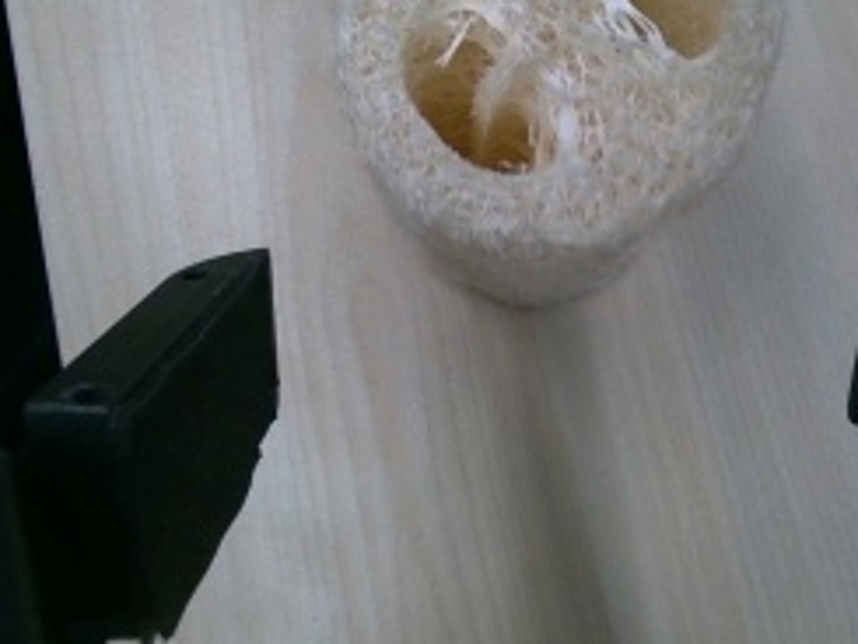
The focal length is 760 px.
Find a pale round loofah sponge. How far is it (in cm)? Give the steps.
Pixel: (565, 12)
Opposite edges: (337, 59), (772, 59)
Size in the image = 772 - 337 = 435 px
Actual size ≈ 5.8 cm
Distance from the camera = focal length * actual size / size in the image = 760 * 5.8 / 435 = 10.1 cm
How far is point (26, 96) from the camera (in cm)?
18.3
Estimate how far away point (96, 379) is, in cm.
6.7
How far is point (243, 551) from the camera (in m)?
0.17
